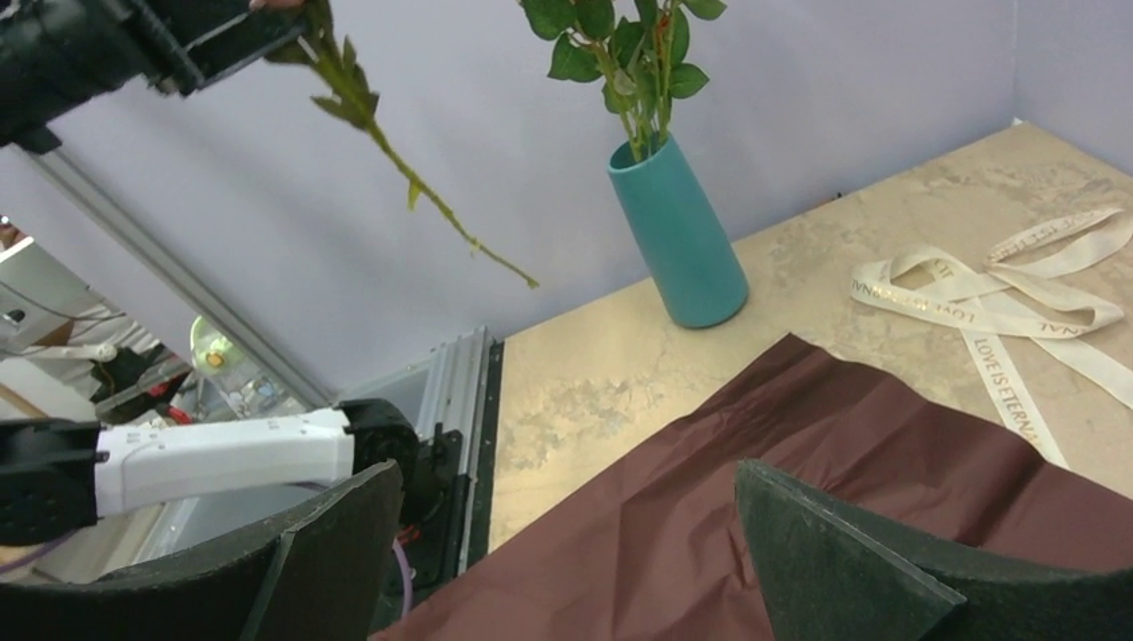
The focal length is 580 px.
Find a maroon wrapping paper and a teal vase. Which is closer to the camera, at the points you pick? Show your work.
Maroon wrapping paper: at (627, 568), depth ≈ 49.7 cm
Teal vase: at (671, 214), depth ≈ 57.9 cm
Depths: 49.7 < 57.9
Closer: maroon wrapping paper
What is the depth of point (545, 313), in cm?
86.3
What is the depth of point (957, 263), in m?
0.56
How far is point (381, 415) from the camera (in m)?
0.60
